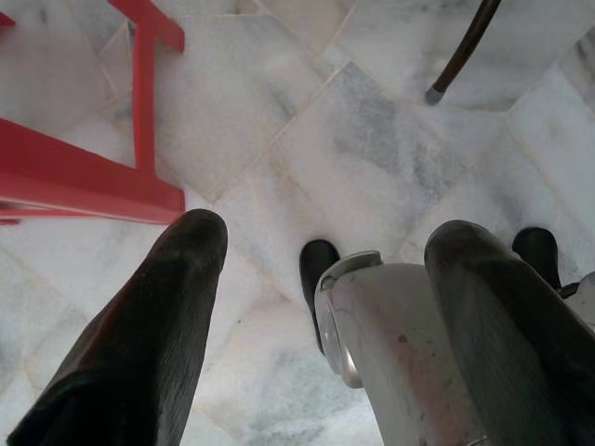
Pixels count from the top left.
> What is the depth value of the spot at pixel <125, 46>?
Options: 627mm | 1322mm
627mm
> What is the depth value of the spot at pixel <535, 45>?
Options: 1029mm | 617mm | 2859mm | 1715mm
617mm
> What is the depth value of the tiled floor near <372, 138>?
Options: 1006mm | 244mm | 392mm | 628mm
628mm
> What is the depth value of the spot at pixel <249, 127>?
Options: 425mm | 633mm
633mm
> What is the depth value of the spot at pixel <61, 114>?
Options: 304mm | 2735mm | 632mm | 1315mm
632mm
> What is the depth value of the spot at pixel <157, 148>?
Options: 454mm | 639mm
639mm
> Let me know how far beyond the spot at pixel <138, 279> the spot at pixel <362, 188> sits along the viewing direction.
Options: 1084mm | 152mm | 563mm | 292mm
563mm
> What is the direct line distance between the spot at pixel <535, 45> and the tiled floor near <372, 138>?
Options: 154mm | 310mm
310mm
